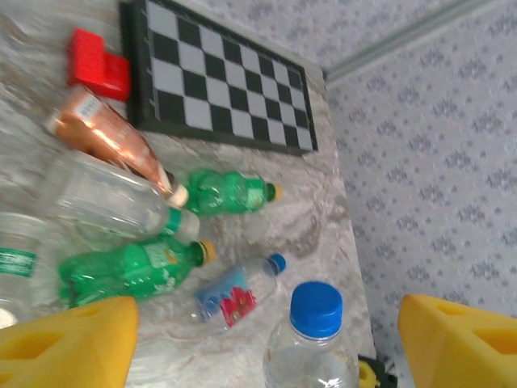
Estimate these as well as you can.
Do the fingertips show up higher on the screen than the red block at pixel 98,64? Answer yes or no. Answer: no
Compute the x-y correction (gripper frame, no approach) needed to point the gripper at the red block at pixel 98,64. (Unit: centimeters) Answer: left 18.5, then up 5.2
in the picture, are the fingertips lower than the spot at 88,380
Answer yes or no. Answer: no
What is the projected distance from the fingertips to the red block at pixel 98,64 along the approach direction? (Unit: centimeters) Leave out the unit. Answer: 30.1
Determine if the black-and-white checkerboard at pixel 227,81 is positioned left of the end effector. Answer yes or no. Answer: yes
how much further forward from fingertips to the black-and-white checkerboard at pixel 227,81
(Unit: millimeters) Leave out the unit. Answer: 429
